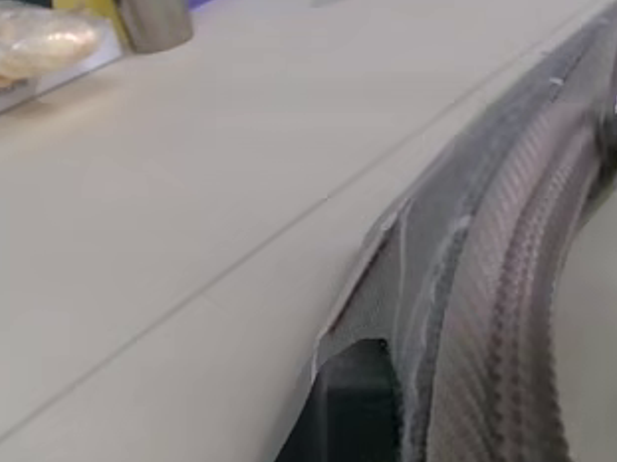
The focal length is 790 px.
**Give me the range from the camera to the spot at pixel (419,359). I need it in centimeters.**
Approximately 6.7 cm.

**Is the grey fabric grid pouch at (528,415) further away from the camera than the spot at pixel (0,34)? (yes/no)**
No.

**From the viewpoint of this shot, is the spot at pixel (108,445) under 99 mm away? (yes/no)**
No.

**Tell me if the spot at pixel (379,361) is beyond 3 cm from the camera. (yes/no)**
Yes.

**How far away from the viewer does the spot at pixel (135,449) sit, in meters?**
Approximately 0.207 m.

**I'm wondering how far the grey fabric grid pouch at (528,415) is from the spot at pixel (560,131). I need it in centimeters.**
Approximately 3.6 cm.

